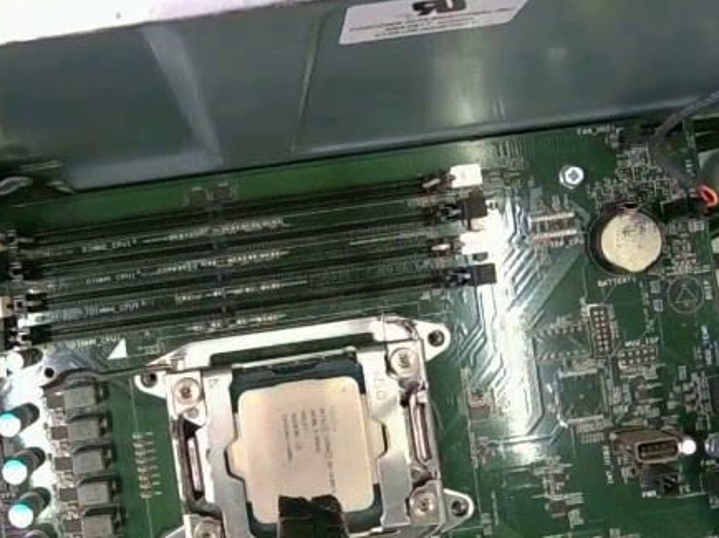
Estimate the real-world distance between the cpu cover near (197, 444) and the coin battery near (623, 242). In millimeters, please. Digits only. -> 151
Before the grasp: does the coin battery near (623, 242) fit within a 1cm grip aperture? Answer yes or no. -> No.
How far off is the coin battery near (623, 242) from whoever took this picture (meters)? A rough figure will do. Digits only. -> 0.21
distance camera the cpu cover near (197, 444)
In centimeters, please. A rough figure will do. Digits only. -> 21
